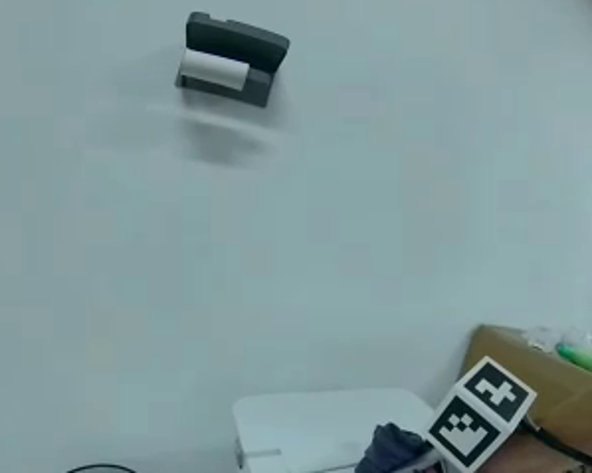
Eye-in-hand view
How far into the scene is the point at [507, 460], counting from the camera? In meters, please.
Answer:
Roughly 0.174 m.
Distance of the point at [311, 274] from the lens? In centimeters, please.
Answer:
Roughly 61.9 cm.
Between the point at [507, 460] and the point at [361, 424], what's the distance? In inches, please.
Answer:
Roughly 10.8 in.
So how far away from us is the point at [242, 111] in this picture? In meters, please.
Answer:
Roughly 0.574 m.
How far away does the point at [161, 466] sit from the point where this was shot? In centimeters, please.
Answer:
Roughly 52.4 cm.
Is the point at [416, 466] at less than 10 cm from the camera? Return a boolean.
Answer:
False
